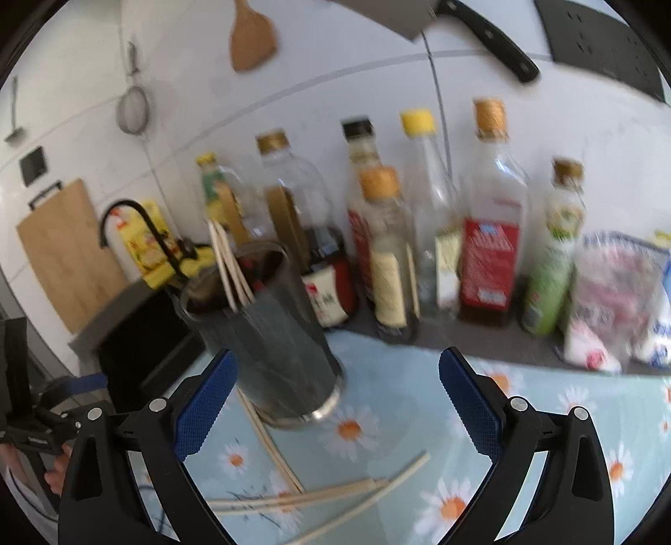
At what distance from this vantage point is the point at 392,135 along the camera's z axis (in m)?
0.261

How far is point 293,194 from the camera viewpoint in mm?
253

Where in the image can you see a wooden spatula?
[251, 37]

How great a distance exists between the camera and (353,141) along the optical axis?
23.7 cm

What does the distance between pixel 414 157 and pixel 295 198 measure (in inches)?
4.95

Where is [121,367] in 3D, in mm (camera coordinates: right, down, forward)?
(-602, 252, 509)

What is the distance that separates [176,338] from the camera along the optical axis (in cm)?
66.9

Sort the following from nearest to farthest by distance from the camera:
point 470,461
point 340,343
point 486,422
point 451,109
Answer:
point 486,422, point 470,461, point 451,109, point 340,343

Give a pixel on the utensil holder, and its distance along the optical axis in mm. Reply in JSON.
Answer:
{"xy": [269, 339], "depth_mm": 177}

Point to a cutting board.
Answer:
(62, 251)

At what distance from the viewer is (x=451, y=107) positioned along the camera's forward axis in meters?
0.207

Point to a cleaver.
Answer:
[487, 33]

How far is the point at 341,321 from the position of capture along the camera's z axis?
1.116ft

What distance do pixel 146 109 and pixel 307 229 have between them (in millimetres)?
592

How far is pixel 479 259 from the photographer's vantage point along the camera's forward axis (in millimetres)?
236

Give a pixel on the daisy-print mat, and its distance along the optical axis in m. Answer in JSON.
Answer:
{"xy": [419, 402], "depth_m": 0.230}

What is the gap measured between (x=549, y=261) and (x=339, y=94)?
30.2 cm

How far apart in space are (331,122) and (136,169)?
66.3 centimetres

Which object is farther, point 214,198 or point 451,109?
point 214,198

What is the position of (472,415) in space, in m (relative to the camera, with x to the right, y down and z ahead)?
(0.049, 0.049, 0.073)

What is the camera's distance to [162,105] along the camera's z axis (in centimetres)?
40.8

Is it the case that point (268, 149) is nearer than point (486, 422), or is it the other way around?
point (486, 422)
